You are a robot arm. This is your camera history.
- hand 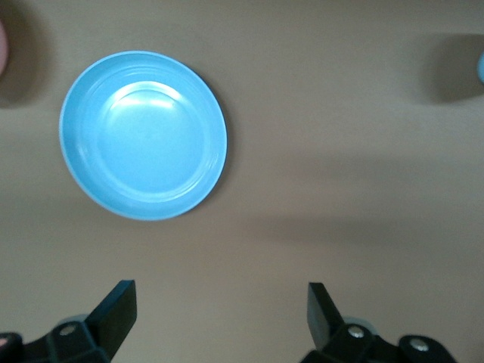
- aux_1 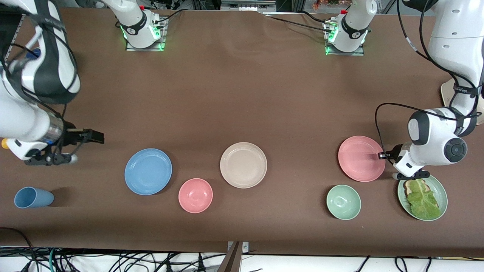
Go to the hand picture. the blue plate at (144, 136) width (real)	0.20 m
